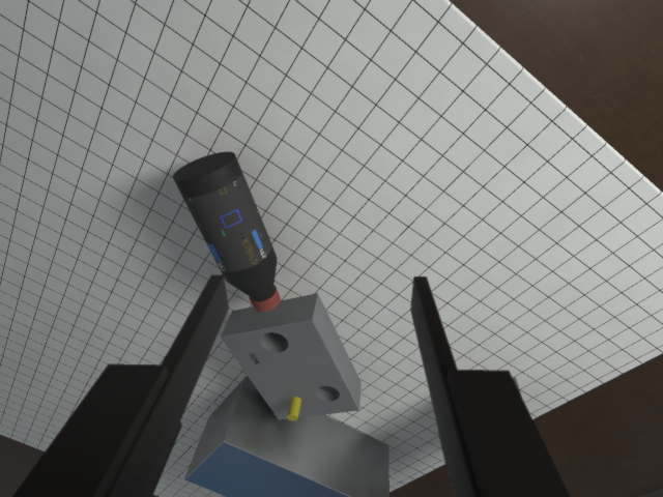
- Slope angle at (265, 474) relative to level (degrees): 0 deg
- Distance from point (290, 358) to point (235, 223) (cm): 18.3 cm
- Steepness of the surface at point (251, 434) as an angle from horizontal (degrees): 90 deg
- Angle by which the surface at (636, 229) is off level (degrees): 0 deg
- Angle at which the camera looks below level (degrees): 55 deg
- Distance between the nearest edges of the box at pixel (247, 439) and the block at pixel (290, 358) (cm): 0.4 cm
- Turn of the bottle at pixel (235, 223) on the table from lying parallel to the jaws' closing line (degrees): 76 deg
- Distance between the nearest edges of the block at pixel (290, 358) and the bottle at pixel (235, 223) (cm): 2.2 cm
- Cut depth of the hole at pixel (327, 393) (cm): 1.3 cm
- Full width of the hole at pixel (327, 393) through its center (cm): 2.9 cm
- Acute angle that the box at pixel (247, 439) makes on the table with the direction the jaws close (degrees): 34 deg
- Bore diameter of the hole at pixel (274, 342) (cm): 3.2 cm
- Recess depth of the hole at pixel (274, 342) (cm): 2.4 cm
